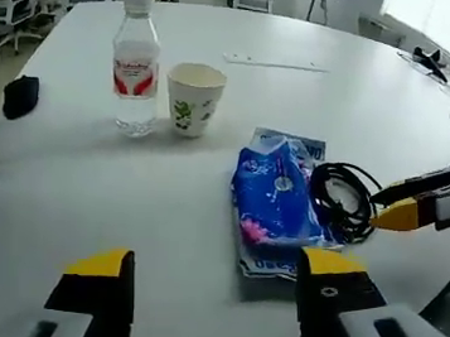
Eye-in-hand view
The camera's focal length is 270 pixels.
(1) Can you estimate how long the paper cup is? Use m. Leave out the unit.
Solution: 0.09
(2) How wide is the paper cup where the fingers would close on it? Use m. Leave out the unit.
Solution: 0.06
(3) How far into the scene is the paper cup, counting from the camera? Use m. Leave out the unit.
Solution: 0.30
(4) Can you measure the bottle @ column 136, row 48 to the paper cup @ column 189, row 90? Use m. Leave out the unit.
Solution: 0.08
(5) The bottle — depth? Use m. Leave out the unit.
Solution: 0.26
